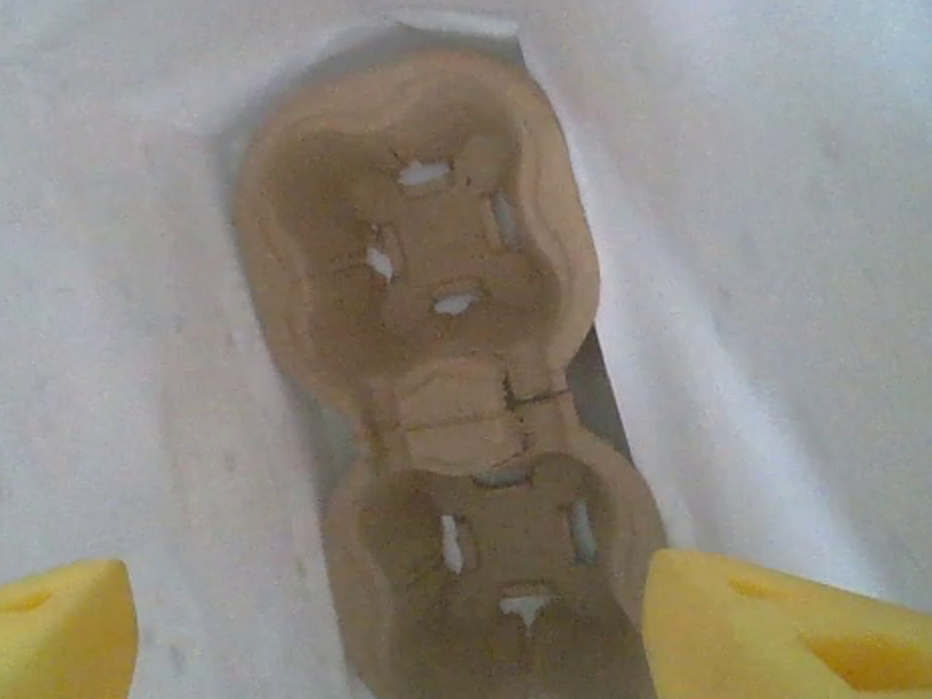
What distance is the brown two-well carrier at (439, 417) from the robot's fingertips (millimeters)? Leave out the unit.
153

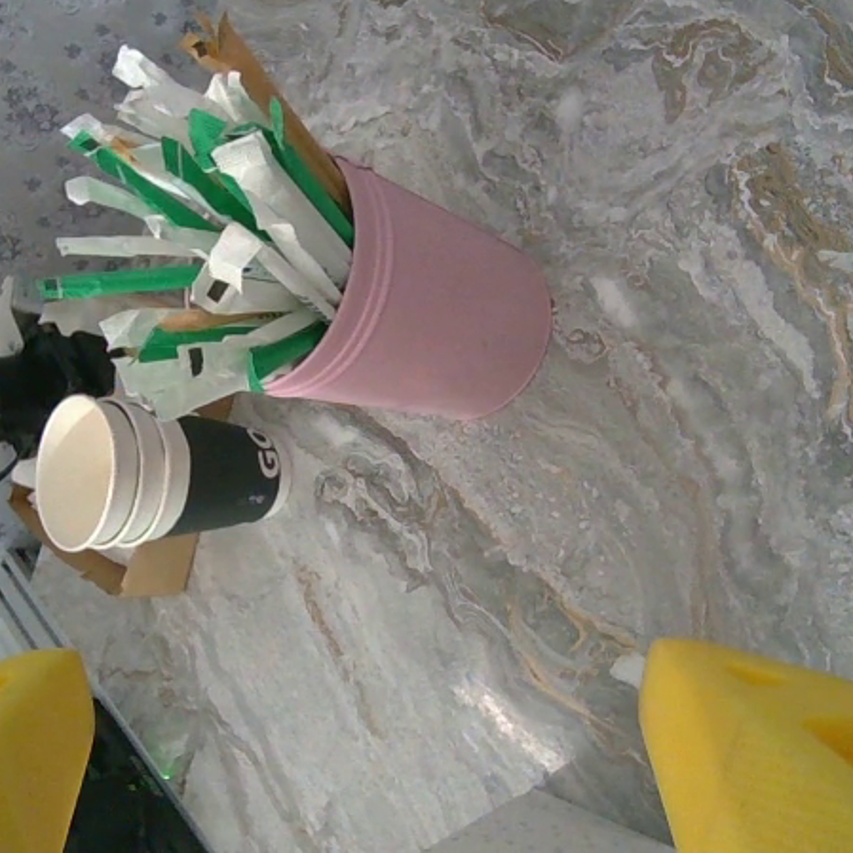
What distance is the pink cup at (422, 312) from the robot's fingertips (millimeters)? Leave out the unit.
228

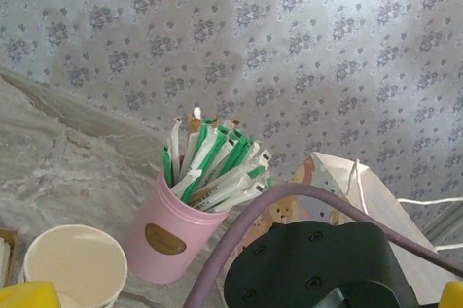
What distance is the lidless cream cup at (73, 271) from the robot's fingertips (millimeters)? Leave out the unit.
364

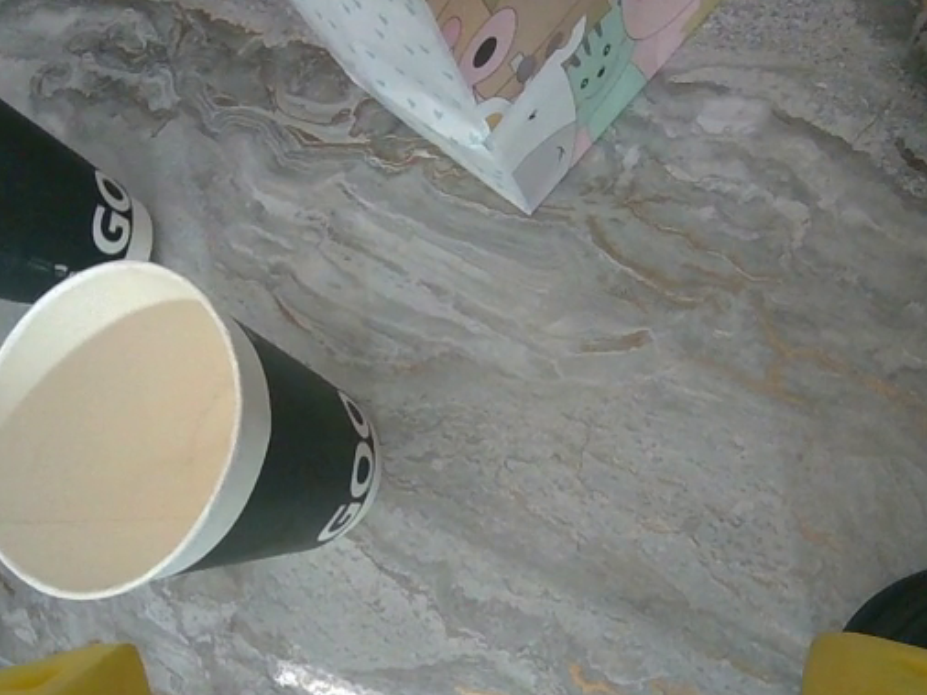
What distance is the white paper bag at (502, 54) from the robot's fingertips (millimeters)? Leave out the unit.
167

